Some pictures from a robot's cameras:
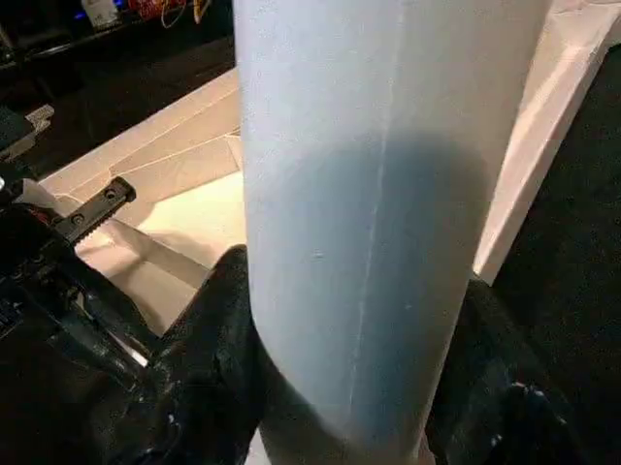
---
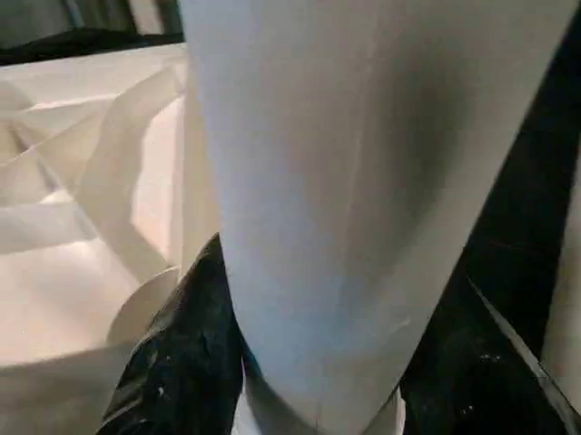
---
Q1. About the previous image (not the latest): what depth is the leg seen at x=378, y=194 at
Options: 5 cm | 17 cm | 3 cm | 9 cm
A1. 5 cm

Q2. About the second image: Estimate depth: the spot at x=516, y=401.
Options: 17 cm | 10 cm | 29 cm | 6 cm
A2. 6 cm

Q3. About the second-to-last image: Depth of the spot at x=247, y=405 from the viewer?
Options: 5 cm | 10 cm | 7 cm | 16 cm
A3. 7 cm

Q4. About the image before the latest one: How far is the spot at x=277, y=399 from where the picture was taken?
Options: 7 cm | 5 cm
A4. 7 cm

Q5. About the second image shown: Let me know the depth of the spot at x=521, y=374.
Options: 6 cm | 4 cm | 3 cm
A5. 6 cm

